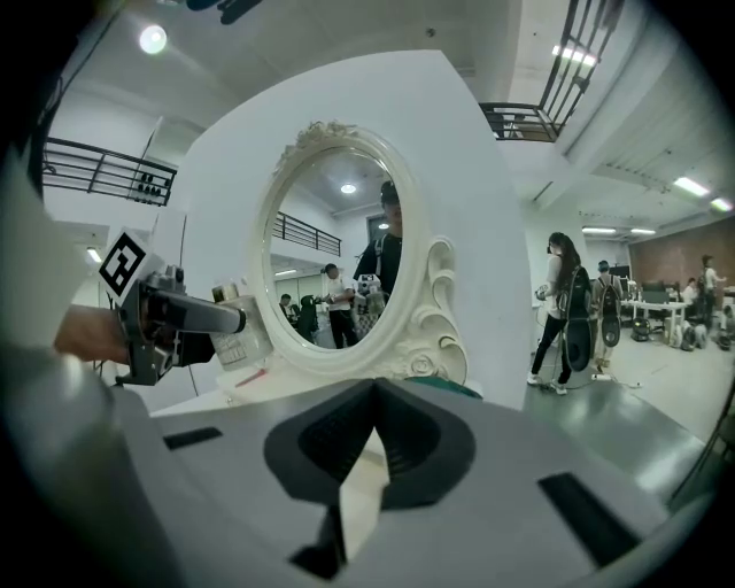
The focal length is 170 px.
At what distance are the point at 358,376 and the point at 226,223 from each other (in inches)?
28.92

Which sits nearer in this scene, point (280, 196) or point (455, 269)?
point (455, 269)

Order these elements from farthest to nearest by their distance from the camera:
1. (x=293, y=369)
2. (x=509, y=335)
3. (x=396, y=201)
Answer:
1. (x=293, y=369)
2. (x=396, y=201)
3. (x=509, y=335)

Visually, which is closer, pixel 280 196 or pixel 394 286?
pixel 394 286

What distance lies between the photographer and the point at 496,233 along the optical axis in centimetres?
30.0

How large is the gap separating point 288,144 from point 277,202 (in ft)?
0.69

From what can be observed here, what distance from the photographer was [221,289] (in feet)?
0.53

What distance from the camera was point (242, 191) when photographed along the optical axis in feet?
1.69

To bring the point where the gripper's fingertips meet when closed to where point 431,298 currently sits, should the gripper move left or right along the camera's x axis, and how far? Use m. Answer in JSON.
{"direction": "right", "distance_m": 0.116}

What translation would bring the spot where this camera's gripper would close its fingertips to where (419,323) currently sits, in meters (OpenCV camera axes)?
(0.095, 0.005, 0.207)

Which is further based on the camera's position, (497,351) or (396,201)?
(396,201)

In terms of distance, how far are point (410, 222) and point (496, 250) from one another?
186 millimetres

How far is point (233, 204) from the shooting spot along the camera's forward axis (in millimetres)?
528

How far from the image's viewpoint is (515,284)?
0.29 meters

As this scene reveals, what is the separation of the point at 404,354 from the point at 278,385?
1.233ft

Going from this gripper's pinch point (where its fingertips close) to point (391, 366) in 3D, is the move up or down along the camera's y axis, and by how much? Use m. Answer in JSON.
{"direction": "down", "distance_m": 0.103}

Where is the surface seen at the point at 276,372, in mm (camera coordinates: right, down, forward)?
(-300, 251, 471)

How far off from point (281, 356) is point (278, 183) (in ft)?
1.78

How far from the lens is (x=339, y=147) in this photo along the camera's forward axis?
1.320 ft

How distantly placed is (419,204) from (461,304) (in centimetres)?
21.4

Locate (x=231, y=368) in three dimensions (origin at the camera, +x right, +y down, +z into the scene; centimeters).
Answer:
(-15.1, 8.1, 14.6)

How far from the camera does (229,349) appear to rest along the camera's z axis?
0.15m

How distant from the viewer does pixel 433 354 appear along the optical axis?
308 mm

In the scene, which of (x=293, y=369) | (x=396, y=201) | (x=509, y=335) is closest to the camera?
(x=509, y=335)

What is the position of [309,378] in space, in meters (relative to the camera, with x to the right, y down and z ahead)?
(-0.167, 0.229, 0.416)

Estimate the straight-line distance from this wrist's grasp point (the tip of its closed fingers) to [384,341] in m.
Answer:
0.24

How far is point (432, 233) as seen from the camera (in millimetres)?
305
